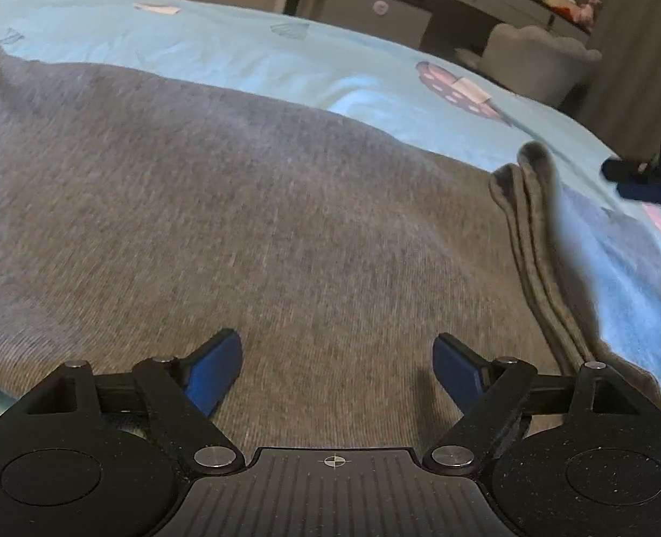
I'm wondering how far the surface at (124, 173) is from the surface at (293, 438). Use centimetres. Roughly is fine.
~14 centimeters.

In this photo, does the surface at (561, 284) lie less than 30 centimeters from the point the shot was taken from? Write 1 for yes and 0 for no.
1

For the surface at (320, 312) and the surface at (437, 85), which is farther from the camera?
The surface at (437, 85).

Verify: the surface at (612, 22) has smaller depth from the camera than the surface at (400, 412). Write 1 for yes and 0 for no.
0

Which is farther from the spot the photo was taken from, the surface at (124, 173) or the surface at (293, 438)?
The surface at (124, 173).

